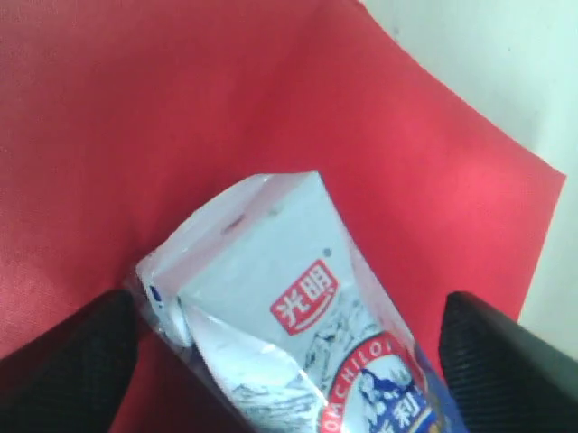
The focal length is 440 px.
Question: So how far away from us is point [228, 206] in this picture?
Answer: ~11.2 cm.

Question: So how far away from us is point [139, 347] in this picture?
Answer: ~12.7 cm.

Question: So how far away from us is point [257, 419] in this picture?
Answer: ~10.5 cm.

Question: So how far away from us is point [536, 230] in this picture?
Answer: ~21.6 cm.

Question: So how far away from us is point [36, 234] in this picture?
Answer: ~11.5 cm.

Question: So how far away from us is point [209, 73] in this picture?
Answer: ~13.6 cm.

